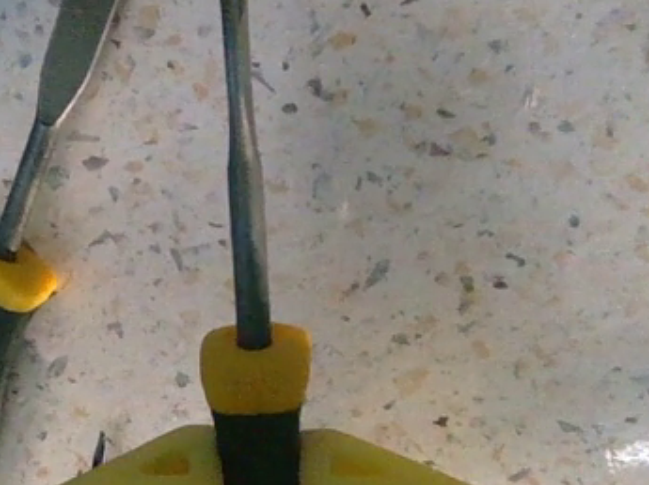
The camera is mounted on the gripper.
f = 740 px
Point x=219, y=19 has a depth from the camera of 10.0 centimetres.
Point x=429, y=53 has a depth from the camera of 9.9 centimetres.
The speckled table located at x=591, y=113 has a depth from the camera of 9.9 centimetres.
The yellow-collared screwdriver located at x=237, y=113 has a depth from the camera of 9.9 centimetres.
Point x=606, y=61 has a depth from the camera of 9.7 centimetres.
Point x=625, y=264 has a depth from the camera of 10.3 centimetres.
